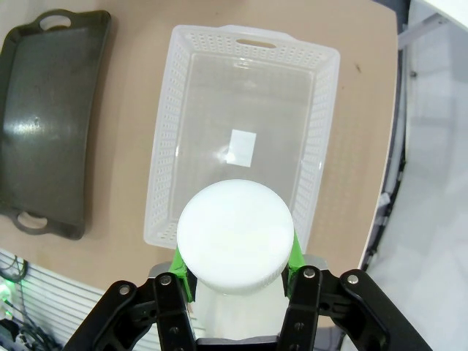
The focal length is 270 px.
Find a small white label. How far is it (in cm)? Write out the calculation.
Location: (239, 153)
Edge pixels: (237, 164), (244, 131)
Size in pixels = √((244 - 237)² + (164 - 131)²) = 34 px
Actual size ≈ 4.9 cm
Depth = focal length × actual size / size in pixels = 270 × 4.9 / 34 = 38.9 cm
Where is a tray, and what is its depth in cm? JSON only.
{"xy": [49, 67], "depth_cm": 36.8}
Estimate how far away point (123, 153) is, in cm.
39.4
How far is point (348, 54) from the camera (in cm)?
36.0
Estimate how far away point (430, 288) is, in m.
0.814
